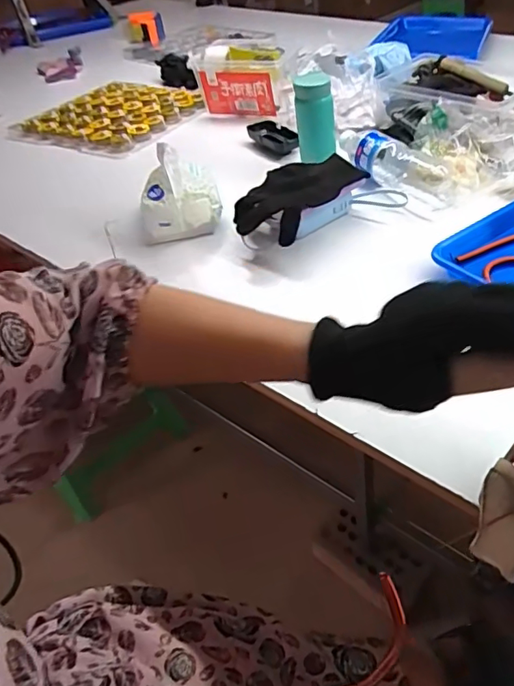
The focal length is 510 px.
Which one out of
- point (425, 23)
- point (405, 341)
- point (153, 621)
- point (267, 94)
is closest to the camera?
point (405, 341)

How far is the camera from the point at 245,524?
126.0 cm

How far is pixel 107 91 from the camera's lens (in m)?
1.119

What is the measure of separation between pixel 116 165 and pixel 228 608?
0.758 m

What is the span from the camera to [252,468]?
1322 mm

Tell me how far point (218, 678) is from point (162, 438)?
2.793 feet

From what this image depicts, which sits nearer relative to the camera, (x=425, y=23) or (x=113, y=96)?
(x=113, y=96)

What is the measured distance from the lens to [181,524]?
1.302m

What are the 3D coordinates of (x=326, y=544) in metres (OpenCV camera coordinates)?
(0.159, 0.406, 1.050)

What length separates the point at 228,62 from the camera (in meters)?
0.954

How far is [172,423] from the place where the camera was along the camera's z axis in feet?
4.269

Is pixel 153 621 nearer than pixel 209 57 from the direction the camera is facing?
Yes

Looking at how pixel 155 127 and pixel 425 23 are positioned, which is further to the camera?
pixel 425 23

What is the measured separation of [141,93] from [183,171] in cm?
48.5

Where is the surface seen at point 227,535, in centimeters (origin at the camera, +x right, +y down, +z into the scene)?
(-4.9, 44.8, 125.9)

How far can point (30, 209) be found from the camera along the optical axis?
1.146 m

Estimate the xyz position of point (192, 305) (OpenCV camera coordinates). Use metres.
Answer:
(-0.037, -0.028, 0.357)

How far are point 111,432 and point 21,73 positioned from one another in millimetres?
930

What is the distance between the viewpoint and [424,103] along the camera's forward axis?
2.449 feet

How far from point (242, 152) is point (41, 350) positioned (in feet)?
2.185

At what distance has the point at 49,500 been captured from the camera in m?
1.297

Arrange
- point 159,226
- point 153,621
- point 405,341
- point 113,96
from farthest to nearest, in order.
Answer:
point 113,96 → point 159,226 → point 153,621 → point 405,341

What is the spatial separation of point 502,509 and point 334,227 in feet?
1.594
